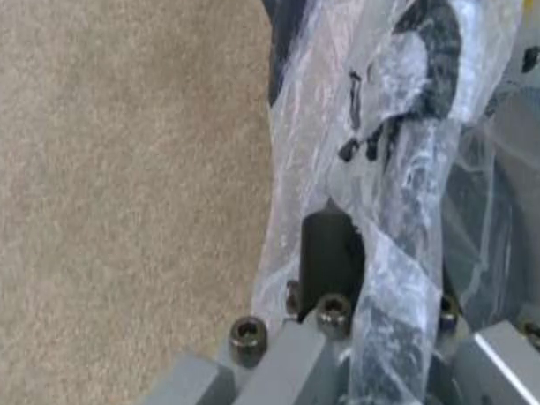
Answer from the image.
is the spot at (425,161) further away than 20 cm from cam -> no
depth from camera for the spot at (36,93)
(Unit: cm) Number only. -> 41.5
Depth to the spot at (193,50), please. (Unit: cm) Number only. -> 39.2
